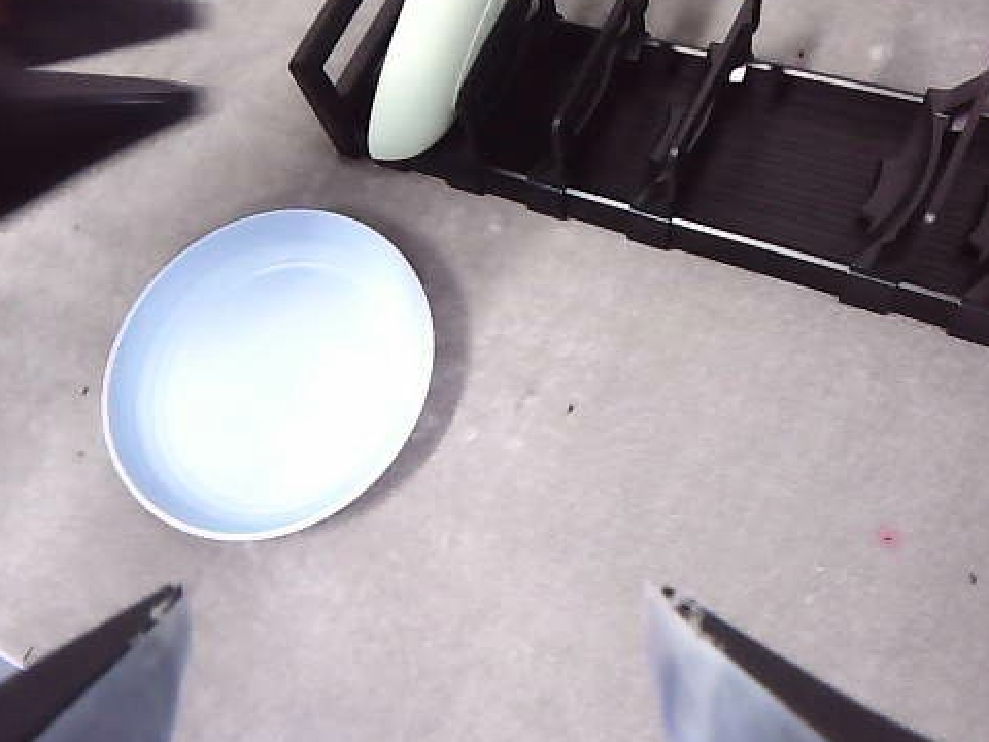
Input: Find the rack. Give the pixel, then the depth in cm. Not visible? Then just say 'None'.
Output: (726, 143), 50 centimeters
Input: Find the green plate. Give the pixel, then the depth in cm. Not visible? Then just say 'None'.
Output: (448, 34), 42 centimeters
